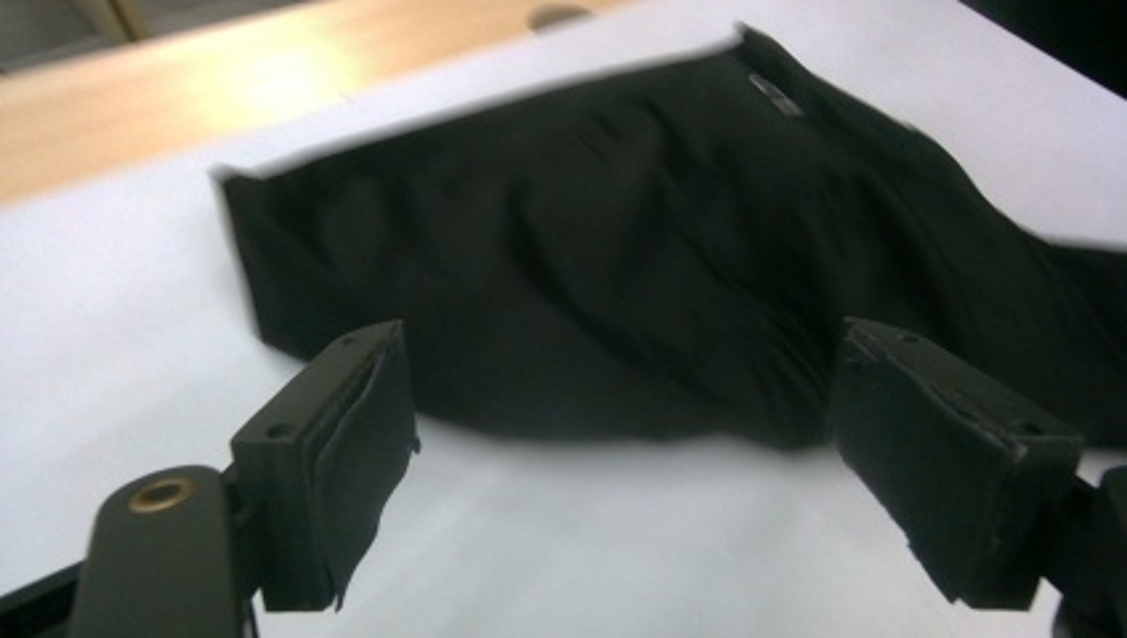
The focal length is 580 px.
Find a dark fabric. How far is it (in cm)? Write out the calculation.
Position in the image: (623, 237)
Opposite edges: (238, 243), (1035, 237)
Span in pixels = √((1035 − 238)² + (243 − 237)²) = 797 px
True span ≈ 32.9 cm
Distance = focal length × true span ÷ span in pixels = 580 × 32.9 ÷ 797 = 23.9 cm
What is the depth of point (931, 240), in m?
0.243
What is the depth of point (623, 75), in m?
0.284
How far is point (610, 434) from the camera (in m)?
0.189
